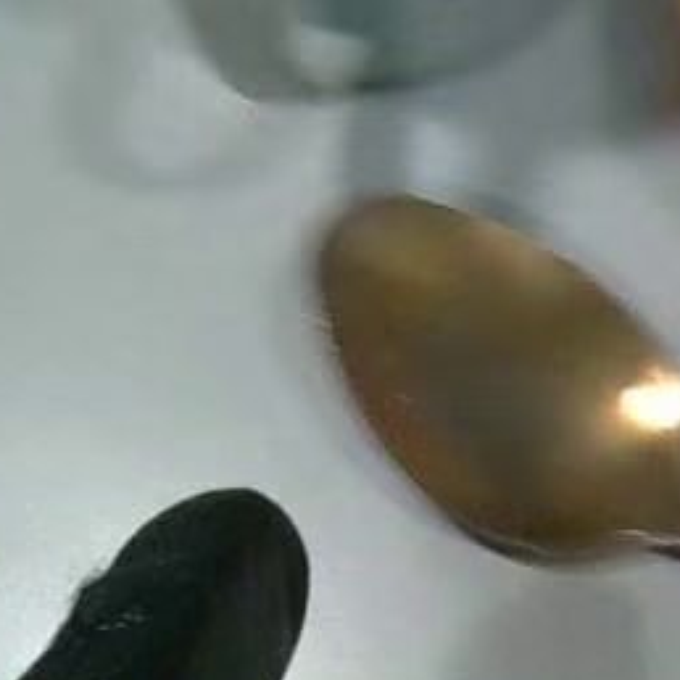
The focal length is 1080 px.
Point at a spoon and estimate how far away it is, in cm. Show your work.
Pixel: (507, 380)
Opposite edges: (481, 539), (665, 355)
Apparent span = sqrt((665 - 481)^2 + (539 - 355)^2) = 260 px
Actual span ≈ 3.7 cm
Depth = focal length * actual span / apparent span = 1080 * 3.7 / 260 = 15.4 cm
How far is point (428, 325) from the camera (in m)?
0.16
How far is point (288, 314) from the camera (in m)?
0.16
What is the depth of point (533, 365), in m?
0.15
